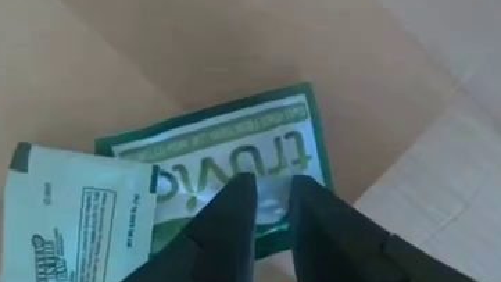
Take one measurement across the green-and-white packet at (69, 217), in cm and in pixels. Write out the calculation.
True size ≈ 3.0 cm
Edges: (4, 214), (153, 222)
Size in pixels = √((153 − 4)² + (222 − 214)²) = 149 px
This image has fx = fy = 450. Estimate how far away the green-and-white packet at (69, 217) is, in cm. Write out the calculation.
Depth = focal length × true size / size in pixels = 450 × 3.0 / 149 = 9.1 cm
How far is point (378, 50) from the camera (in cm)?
9.7
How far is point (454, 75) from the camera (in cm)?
9.7
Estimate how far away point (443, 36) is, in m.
0.096
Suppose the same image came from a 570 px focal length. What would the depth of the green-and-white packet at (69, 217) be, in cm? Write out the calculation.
Depth = focal length × true size / size in pixels = 570 × 3.0 / 149 = 11.5 cm
